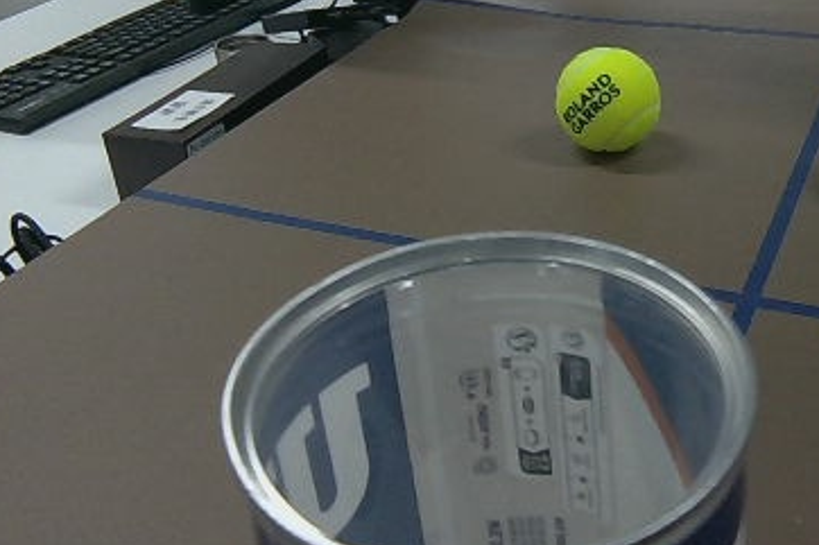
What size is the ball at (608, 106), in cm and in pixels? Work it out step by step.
Physical size ~ 6.5 cm
Opposite edges: (608, 48), (608, 150)
Apparent size = 150 - 48 = 102 px
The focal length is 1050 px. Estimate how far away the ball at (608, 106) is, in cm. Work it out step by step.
Distance from the camera = focal length * physical size / apparent size = 1050 * 6.5 / 102 = 66.9 cm
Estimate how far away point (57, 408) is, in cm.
48.8
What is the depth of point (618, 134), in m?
0.67
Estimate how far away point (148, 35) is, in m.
1.23
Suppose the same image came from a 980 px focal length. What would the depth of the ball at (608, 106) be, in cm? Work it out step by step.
Distance from the camera = focal length * physical size / apparent size = 980 * 6.5 / 102 = 62.5 cm
